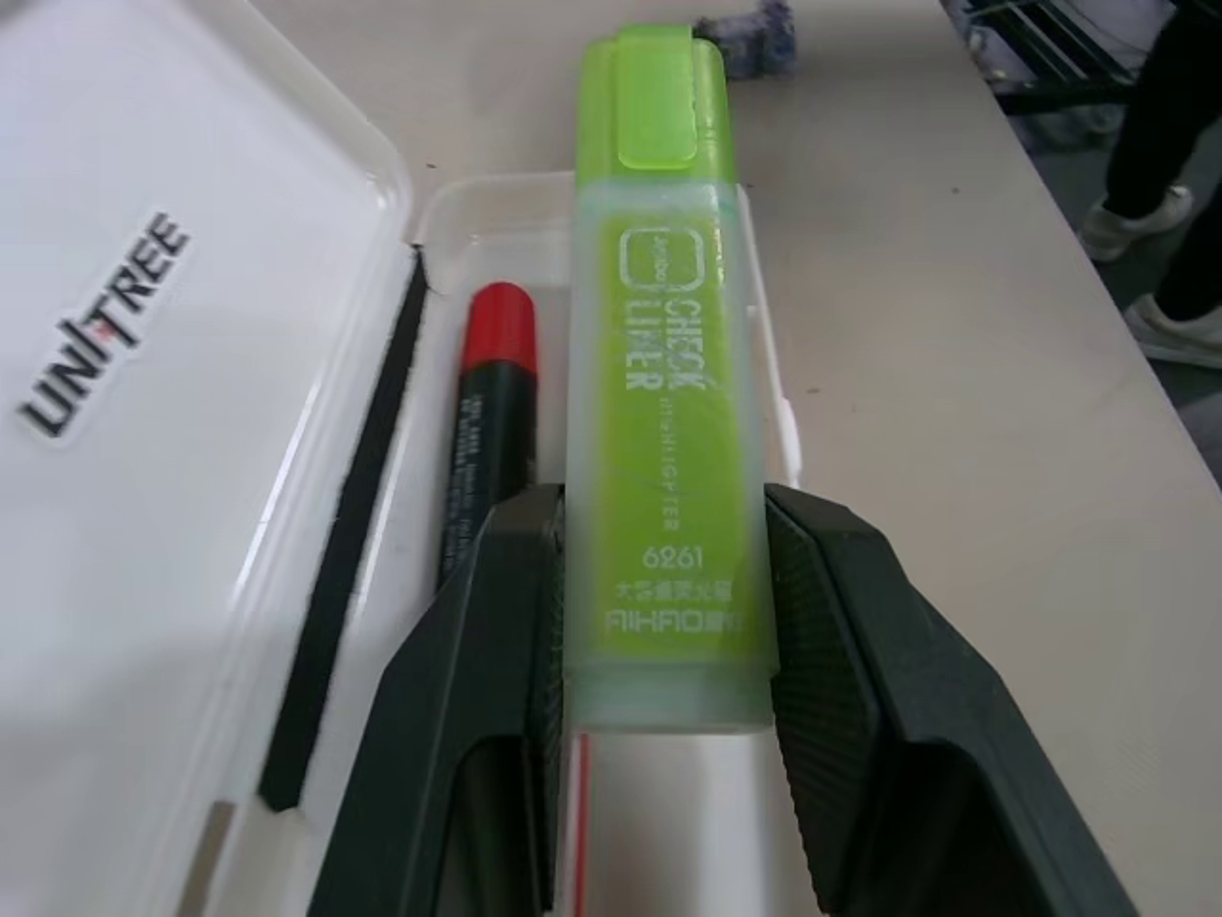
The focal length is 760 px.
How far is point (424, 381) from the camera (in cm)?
17.1
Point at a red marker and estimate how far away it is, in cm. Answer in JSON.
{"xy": [491, 411], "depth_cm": 15.4}
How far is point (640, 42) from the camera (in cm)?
11.6
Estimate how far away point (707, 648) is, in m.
0.081
